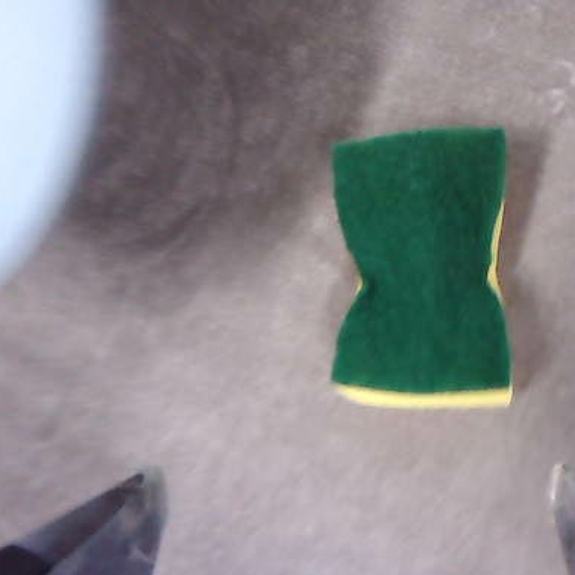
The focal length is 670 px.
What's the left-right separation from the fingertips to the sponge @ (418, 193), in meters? Probably 0.021 m to the right.
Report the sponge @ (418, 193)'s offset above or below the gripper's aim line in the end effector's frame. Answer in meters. It's 0.038 m up.
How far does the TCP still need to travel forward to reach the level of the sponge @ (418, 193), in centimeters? 13.9 cm.
